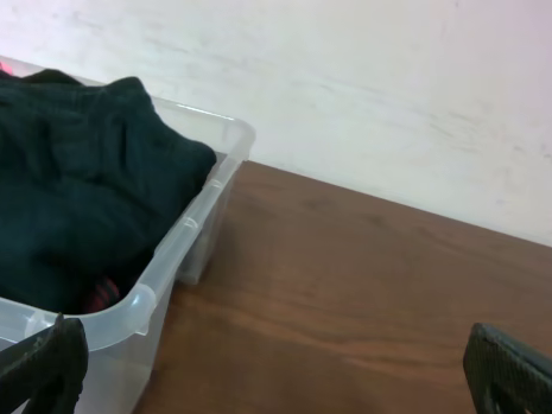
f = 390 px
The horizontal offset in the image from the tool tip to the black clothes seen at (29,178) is 13.9 cm to the left.
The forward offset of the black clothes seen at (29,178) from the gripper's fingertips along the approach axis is 13.1 cm.
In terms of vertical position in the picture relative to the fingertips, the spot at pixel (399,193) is further up.
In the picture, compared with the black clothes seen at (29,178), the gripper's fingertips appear lower.
